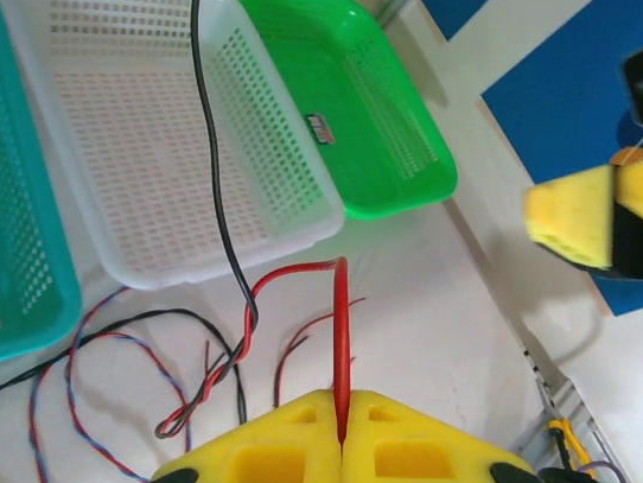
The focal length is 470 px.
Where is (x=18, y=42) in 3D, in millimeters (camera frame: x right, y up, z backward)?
(-267, 176, -417)

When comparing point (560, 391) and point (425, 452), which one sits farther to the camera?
point (560, 391)

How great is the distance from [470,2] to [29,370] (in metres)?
0.783

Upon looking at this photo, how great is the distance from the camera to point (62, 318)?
342 mm

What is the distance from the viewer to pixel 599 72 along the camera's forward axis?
640mm

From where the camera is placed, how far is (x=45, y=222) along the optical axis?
1.198 ft

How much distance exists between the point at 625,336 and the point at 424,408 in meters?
0.360

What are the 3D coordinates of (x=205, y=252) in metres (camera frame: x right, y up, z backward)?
(-0.131, -0.012, -0.533)

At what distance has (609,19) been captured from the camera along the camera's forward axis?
24.22 inches

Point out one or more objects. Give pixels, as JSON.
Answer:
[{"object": "black wire", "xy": [198, 77]}, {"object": "red wire", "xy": [342, 316]}]

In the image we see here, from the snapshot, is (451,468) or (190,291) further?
(190,291)

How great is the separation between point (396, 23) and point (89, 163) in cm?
61.7

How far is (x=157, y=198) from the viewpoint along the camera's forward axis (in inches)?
20.86

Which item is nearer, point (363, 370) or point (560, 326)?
point (363, 370)

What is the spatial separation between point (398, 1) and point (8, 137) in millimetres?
674

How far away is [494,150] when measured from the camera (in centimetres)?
78.4

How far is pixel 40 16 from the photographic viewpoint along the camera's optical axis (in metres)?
0.483

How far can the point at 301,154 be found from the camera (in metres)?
0.551
